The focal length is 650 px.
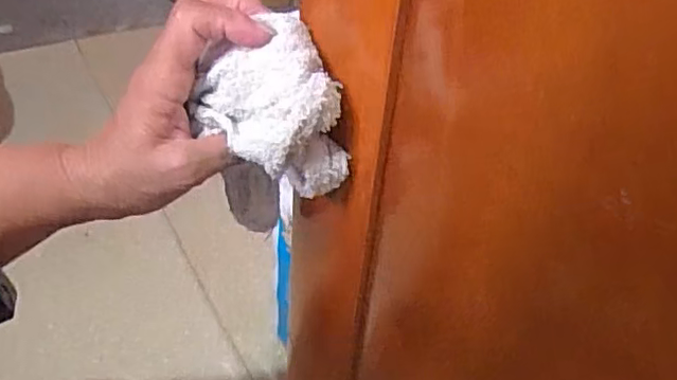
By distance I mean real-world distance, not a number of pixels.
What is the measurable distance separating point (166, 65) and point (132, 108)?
29 millimetres

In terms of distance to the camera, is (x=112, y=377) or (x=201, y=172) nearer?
(x=201, y=172)

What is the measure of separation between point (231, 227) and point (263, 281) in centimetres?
10.2

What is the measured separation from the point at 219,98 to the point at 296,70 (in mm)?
47

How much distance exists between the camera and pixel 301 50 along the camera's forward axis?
0.319 metres

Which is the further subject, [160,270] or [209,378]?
[160,270]

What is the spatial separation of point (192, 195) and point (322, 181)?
712 mm

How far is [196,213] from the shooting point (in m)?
1.010

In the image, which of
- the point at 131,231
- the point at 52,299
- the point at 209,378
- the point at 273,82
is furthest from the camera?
the point at 131,231

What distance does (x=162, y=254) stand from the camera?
38.84 inches

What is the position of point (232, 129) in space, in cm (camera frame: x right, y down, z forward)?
(-5.4, -3.1, 33.3)

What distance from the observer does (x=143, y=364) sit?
0.835 metres

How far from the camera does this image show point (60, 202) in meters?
0.339

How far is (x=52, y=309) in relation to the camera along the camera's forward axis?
891 mm

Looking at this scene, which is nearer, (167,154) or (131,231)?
(167,154)

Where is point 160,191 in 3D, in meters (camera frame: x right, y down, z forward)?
(-0.092, 0.001, 0.338)

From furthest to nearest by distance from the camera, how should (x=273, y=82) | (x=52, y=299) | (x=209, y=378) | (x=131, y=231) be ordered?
1. (x=131, y=231)
2. (x=52, y=299)
3. (x=209, y=378)
4. (x=273, y=82)

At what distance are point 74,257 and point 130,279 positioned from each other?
0.098 meters

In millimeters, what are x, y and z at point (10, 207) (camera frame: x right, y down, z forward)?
(-169, 9, 335)

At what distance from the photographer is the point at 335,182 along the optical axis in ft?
1.108

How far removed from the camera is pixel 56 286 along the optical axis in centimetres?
92.2

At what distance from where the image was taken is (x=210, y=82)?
0.333m

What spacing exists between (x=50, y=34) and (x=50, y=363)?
0.856 metres
